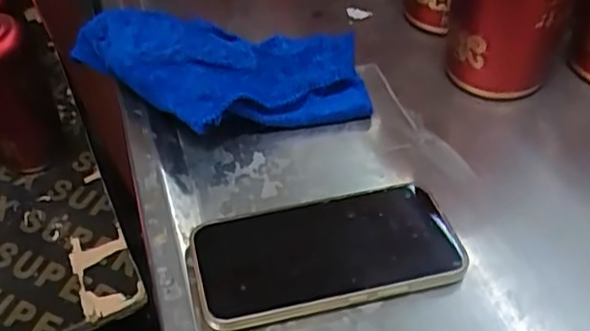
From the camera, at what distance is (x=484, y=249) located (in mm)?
391

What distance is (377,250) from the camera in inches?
14.85

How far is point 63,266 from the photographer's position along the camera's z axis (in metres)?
0.566

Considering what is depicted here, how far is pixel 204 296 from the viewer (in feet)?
1.171

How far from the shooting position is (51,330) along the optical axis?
20.64 inches

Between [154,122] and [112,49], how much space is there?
0.069 meters

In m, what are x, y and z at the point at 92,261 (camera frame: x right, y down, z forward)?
(-0.191, 0.090, 0.571)

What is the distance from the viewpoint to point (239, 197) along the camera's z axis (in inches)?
16.58

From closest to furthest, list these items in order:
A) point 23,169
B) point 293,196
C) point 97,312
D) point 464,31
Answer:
1. point 293,196
2. point 464,31
3. point 97,312
4. point 23,169

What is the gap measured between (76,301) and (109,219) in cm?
9.2

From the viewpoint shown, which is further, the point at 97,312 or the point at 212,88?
the point at 97,312

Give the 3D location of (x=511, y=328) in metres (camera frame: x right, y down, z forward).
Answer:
(0.119, 0.090, 0.355)

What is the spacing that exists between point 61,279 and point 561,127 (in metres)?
0.443

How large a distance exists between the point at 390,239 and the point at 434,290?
38 mm

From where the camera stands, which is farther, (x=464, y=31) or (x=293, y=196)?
(x=464, y=31)

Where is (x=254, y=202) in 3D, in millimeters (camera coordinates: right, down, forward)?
(-27, 25, 414)

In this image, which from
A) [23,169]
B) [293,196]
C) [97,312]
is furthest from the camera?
[23,169]

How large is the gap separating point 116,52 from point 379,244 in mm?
243

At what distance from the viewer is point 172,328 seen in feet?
1.120

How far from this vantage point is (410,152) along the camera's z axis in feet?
1.494

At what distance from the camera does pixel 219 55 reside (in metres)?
0.467

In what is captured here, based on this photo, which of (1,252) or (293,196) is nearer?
(293,196)

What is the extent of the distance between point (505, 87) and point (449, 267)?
0.575 ft
